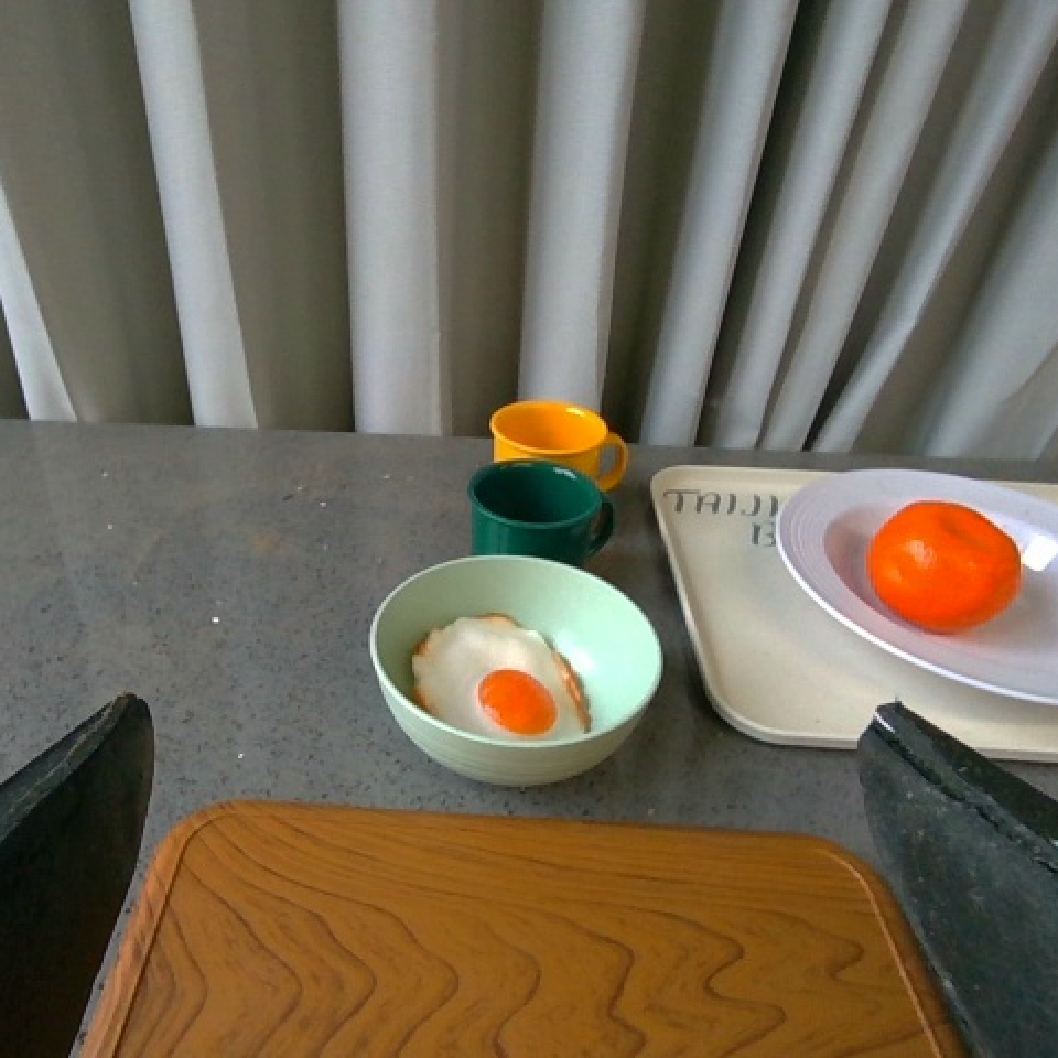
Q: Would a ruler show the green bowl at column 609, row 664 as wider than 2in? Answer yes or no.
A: yes
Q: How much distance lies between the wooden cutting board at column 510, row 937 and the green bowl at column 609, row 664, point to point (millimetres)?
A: 147mm
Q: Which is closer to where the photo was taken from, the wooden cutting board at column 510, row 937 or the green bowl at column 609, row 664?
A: the wooden cutting board
